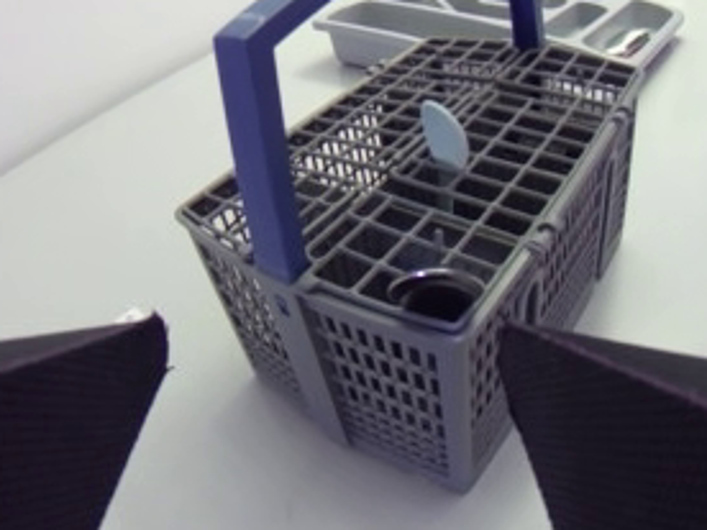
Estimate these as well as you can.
distance between the surface at x=698, y=336 and the surface at x=590, y=72	162mm
less depth (the surface at x=590, y=72 vs the surface at x=454, y=421)	The surface at x=454, y=421
more distant: the surface at x=318, y=459 or the surface at x=495, y=329	The surface at x=318, y=459
the surface at x=698, y=336 camera range	289mm
distance camera to the surface at x=382, y=293	210mm
the surface at x=454, y=421 distance from the surface at x=318, y=459	99mm
the surface at x=429, y=505 camera range	254mm
